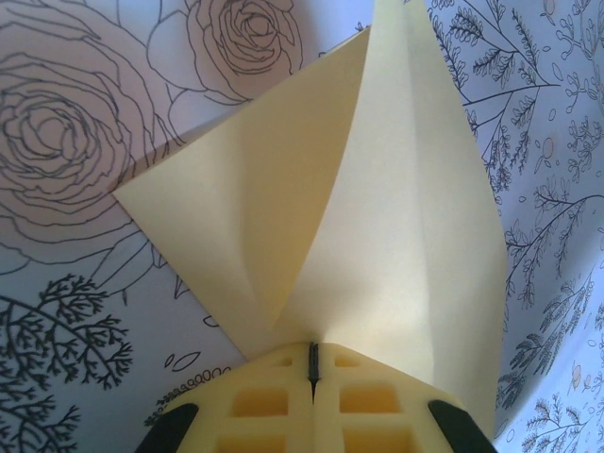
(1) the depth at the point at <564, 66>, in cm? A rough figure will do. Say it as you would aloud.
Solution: fifteen centimetres
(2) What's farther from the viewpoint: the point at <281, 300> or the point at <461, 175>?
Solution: the point at <461, 175>
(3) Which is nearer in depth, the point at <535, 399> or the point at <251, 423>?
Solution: the point at <251, 423>
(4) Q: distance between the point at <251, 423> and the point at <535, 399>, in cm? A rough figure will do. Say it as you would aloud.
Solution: eighteen centimetres
